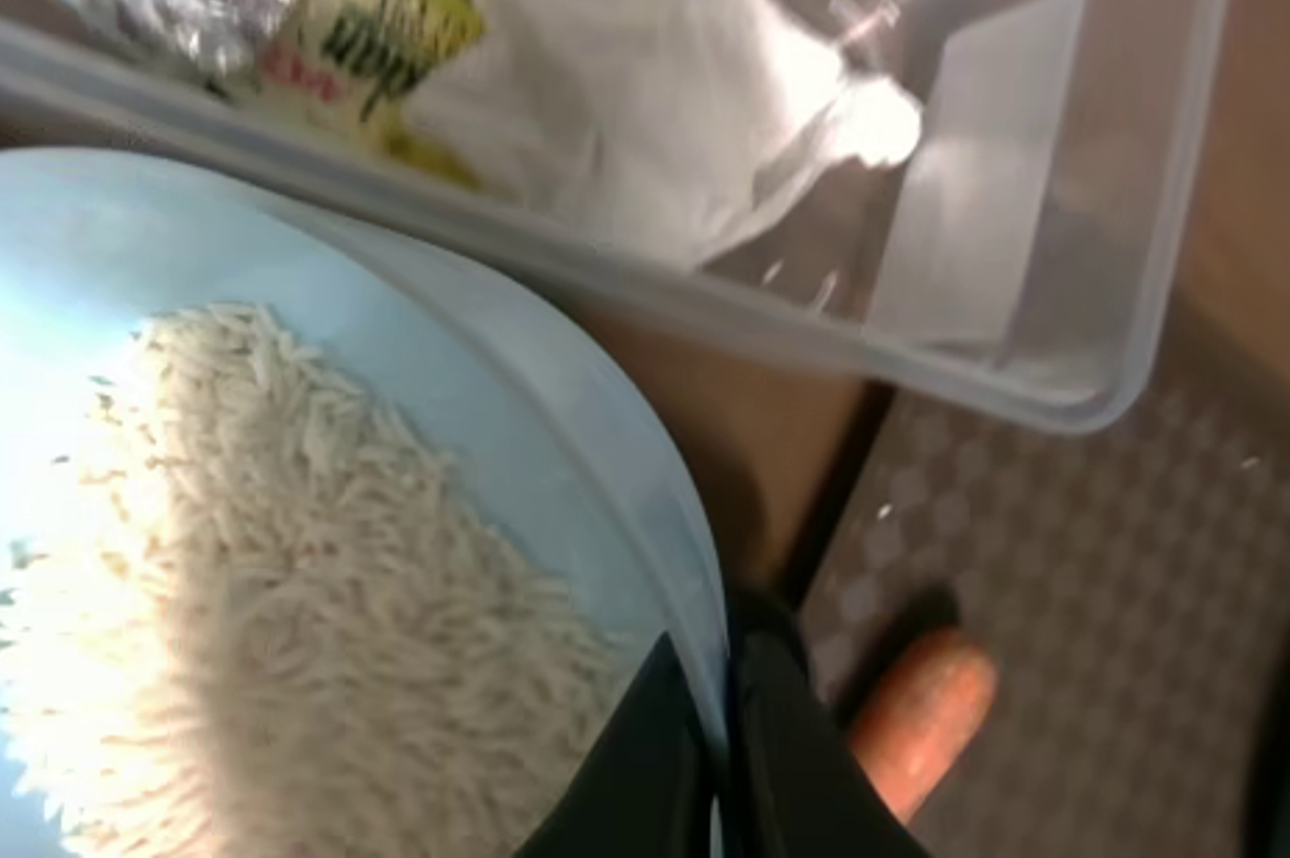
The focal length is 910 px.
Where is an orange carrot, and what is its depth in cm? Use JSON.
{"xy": [929, 706], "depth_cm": 24.8}
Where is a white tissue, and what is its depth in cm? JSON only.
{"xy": [650, 107], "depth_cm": 22.9}
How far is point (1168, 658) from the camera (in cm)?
31.4
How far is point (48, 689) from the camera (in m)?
0.12
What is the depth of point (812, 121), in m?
0.24
